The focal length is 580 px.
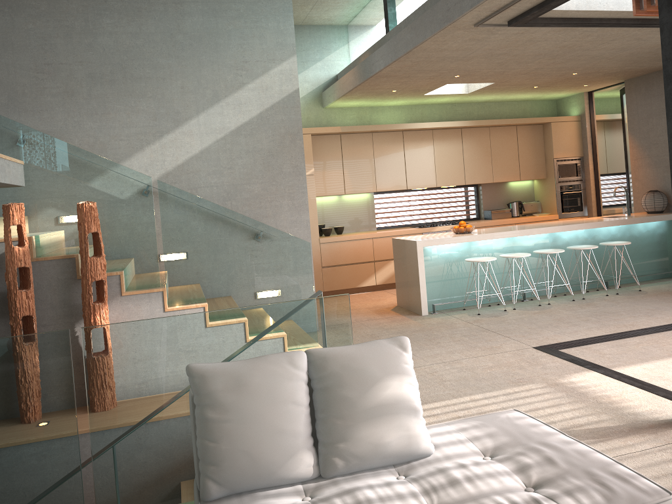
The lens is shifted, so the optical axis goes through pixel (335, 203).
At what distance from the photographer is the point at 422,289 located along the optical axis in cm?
695

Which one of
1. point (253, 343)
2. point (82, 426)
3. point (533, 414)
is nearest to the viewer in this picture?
point (253, 343)

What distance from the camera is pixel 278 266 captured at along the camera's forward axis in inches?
202

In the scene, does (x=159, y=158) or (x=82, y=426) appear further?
(x=159, y=158)

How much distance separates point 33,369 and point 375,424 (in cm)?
160

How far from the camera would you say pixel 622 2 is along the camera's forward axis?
517 cm

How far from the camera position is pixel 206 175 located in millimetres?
6276

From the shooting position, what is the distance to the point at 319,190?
8.96 meters

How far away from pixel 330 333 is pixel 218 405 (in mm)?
949

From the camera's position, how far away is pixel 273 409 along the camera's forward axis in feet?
7.41

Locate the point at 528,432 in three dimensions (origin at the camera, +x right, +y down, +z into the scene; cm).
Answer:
(85, 101, 256)

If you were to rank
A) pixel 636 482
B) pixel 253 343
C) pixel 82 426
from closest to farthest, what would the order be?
1. pixel 636 482
2. pixel 253 343
3. pixel 82 426

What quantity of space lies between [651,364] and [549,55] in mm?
3711

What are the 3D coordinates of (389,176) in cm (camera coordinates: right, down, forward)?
(86, -42, 928)

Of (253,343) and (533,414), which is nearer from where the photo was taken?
(253,343)

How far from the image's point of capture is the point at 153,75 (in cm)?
614

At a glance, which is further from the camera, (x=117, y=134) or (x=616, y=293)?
(x=616, y=293)

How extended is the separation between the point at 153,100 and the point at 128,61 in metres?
0.48

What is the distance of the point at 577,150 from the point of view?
9.99 m

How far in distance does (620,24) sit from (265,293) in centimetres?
415

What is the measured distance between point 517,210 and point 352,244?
125 inches

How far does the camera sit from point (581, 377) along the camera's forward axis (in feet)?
14.3

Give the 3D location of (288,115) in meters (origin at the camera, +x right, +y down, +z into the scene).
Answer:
(-0.54, -0.99, 6.53)
